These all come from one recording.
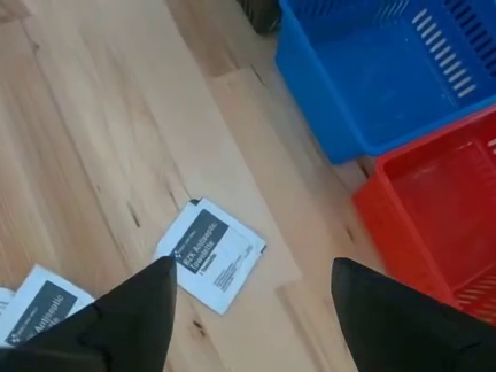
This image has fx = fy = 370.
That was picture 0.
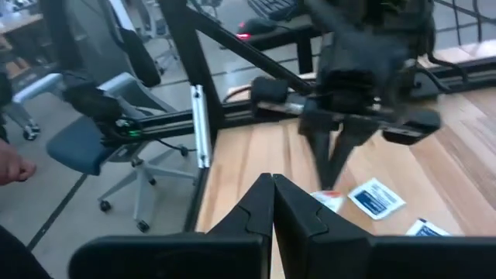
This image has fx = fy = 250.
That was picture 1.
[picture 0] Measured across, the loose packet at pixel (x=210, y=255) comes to 57 millimeters.
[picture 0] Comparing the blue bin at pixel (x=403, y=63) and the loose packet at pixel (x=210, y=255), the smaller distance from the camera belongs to the loose packet.
